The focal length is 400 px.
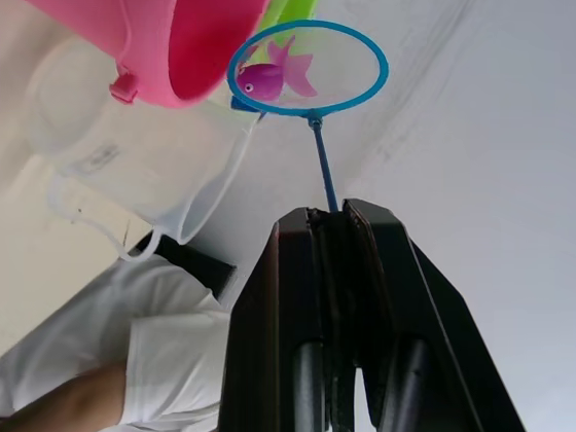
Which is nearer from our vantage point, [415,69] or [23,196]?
[23,196]

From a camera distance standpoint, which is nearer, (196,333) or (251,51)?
(251,51)

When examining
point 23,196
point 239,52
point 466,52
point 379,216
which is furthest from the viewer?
point 466,52

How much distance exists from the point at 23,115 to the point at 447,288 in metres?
0.27

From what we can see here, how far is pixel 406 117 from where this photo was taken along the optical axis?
0.79 metres

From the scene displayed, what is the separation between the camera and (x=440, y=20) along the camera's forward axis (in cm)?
71.4

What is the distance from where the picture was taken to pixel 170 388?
0.71 m

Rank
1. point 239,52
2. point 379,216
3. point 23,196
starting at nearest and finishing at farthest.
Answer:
1. point 379,216
2. point 239,52
3. point 23,196

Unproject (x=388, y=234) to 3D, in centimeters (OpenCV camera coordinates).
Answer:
(1.8, 0.3, 7.0)

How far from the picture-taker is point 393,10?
0.73 meters

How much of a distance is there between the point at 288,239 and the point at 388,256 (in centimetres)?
1.7

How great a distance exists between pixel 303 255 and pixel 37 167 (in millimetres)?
285

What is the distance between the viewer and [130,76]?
0.590 feet

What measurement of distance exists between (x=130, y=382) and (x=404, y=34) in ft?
2.59

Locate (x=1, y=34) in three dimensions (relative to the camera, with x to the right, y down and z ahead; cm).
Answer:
(-14.4, -9.1, 20.5)

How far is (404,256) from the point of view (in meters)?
0.07

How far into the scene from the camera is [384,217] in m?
0.07

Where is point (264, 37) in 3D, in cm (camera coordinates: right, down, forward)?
(-1.0, -8.0, 18.3)

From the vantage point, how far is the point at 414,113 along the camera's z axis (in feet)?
2.58

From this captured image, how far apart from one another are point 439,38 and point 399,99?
12.5 cm

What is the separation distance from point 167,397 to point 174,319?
14.0 centimetres

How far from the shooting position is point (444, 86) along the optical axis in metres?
0.75

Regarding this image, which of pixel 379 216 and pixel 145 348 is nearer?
pixel 379 216
